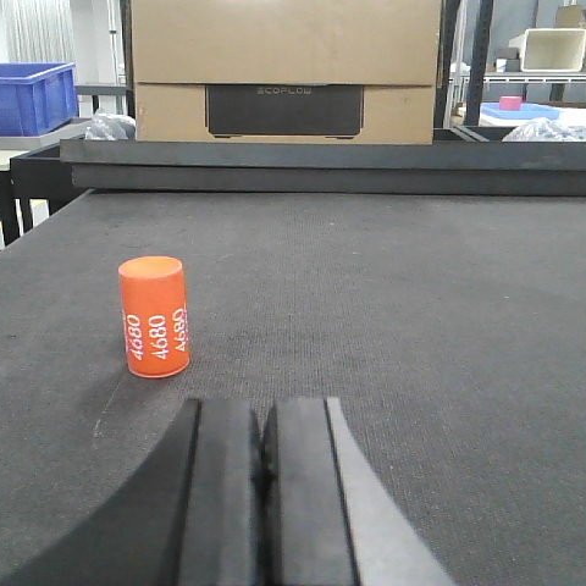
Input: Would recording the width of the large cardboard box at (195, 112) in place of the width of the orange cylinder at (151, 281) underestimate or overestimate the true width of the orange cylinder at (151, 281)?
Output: Overestimate.
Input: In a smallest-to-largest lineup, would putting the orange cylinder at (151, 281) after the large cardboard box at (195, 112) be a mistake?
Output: Yes.
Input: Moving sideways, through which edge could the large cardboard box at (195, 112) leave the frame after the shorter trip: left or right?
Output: Left.
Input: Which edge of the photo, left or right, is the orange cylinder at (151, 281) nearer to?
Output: Left.
